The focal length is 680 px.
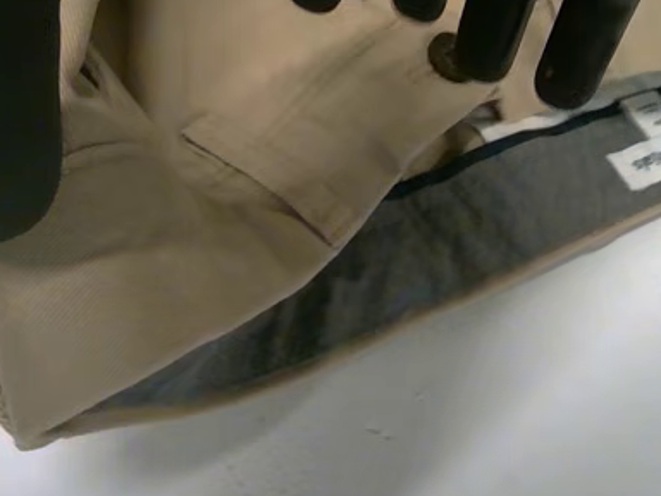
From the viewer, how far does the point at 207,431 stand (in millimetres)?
183

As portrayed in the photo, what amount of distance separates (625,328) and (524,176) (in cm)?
6.1

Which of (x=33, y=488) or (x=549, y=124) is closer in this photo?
(x=33, y=488)

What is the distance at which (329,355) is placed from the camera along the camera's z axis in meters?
0.20

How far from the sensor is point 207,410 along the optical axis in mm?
180

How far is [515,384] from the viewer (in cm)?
20.4

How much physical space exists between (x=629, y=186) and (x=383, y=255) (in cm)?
10.0

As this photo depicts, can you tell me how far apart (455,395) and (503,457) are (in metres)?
0.02

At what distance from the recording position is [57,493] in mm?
171

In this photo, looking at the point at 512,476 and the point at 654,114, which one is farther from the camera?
the point at 654,114

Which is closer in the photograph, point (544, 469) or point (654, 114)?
point (544, 469)

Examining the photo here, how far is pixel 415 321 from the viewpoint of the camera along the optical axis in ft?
0.68

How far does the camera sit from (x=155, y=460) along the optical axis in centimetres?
17.8

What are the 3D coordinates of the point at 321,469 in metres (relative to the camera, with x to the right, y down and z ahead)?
(-0.003, 0.058, 0.184)

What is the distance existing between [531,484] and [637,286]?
0.08 m

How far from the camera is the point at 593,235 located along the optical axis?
233 mm

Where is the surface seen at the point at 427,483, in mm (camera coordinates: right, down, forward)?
(26, 62, 187)
